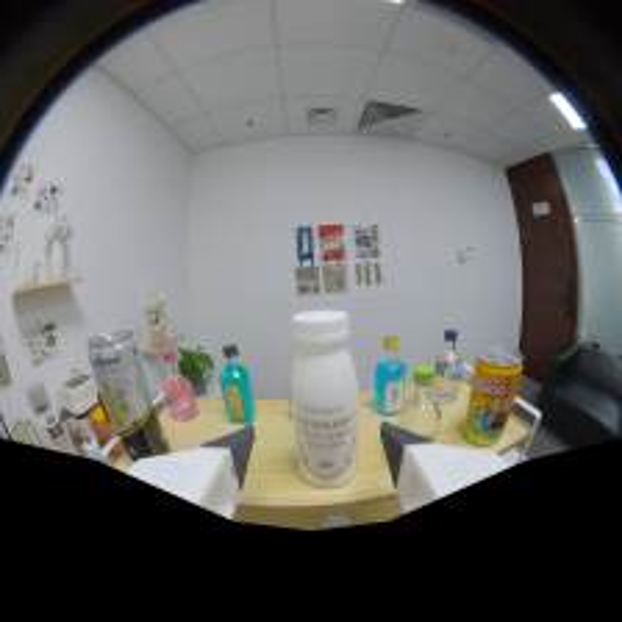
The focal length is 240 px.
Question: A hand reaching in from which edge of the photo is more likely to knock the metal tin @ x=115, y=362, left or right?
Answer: left

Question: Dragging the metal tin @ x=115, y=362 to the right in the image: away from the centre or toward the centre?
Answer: toward the centre

